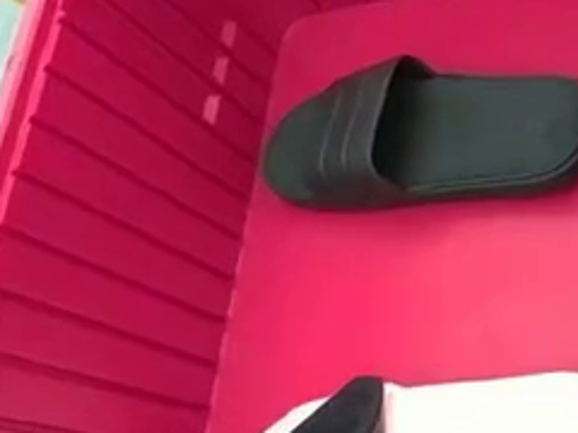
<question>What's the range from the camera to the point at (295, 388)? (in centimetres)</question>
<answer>~51.8 cm</answer>
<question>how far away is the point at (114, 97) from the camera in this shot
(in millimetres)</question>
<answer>~497 mm</answer>
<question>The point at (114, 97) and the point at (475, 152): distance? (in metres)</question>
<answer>~0.222 m</answer>
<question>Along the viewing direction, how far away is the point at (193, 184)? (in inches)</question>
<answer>~21.6 in</answer>
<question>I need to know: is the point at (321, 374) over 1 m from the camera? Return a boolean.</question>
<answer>false</answer>
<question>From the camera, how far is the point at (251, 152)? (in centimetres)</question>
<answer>~60.0 cm</answer>
